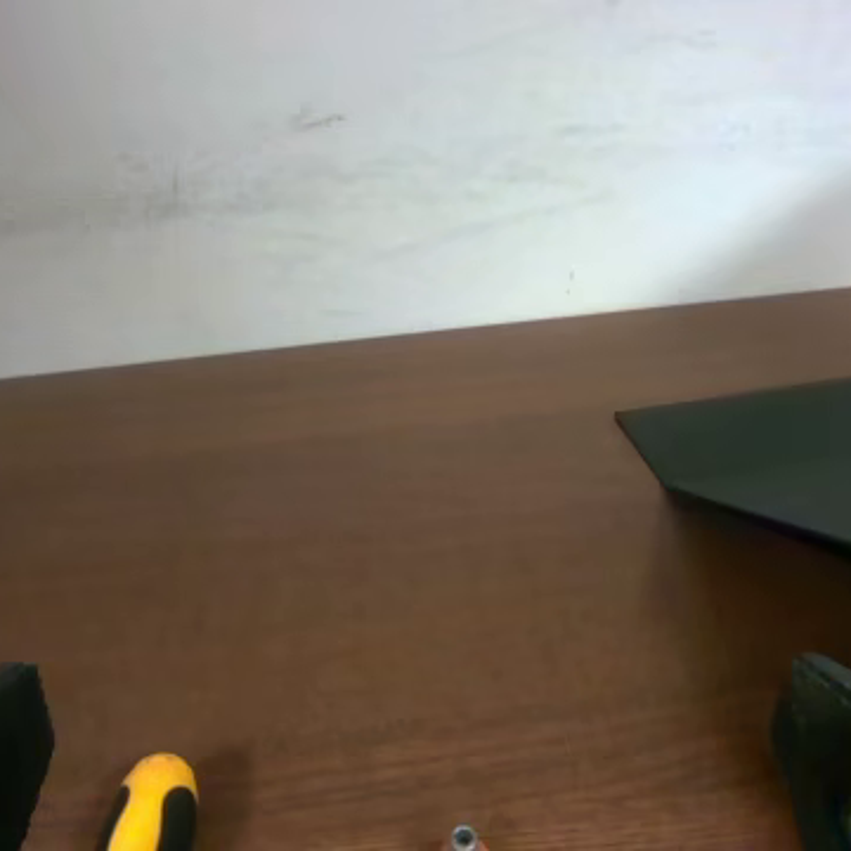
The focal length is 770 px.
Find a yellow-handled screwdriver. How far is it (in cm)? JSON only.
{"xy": [164, 778], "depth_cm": 25.2}
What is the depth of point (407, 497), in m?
0.43
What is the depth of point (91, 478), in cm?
48.0
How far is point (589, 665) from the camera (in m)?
0.32
